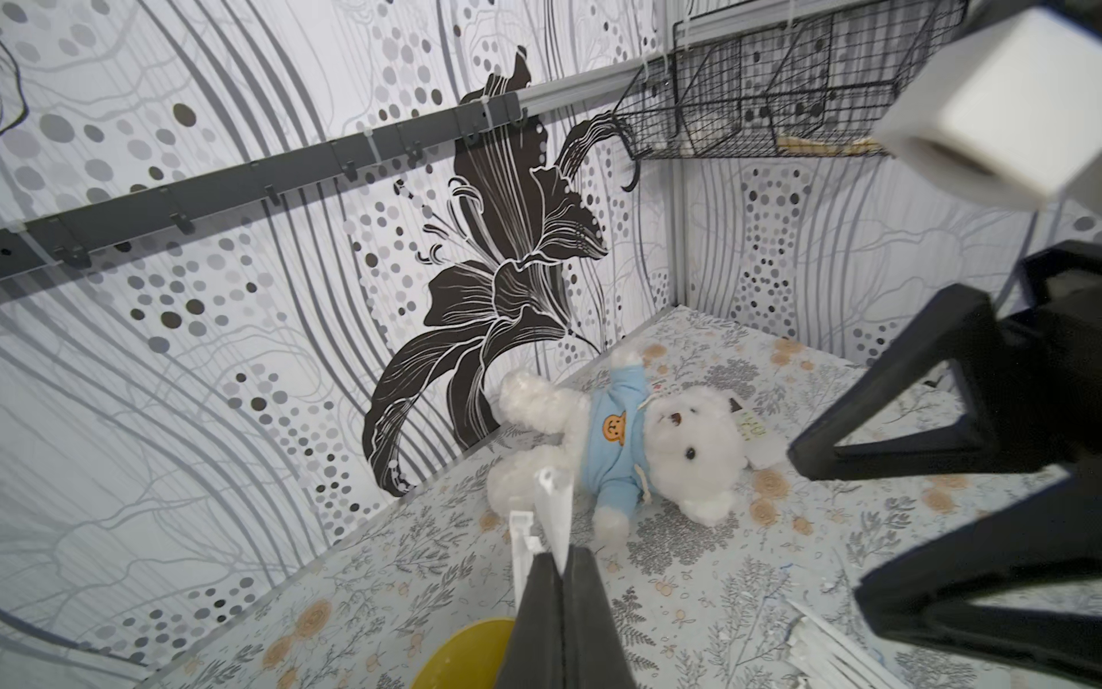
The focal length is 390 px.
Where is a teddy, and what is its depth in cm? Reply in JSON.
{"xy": [640, 443], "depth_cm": 44.9}
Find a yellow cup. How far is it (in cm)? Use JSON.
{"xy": [465, 664], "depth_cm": 27.0}
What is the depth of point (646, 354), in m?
0.721
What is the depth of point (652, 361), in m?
0.702
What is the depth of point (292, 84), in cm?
38.2
